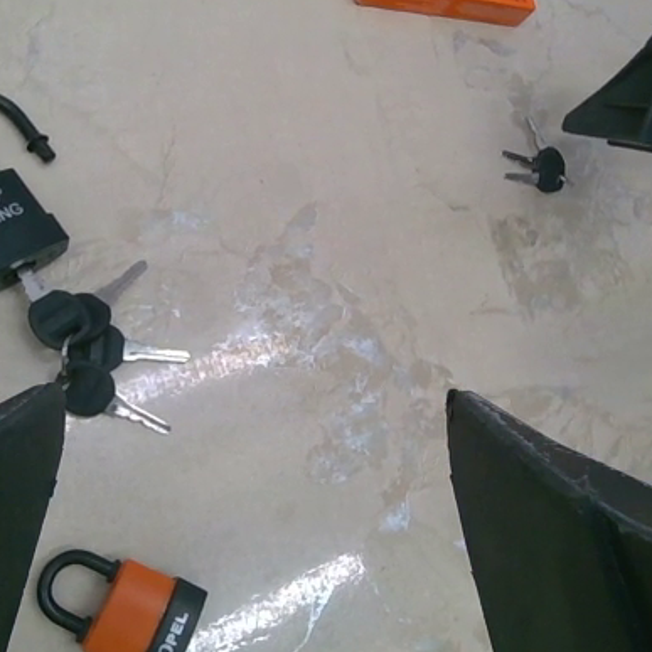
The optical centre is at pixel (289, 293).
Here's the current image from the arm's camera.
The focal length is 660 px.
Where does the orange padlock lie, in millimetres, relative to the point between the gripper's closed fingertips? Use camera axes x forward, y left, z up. 136, 56, -124
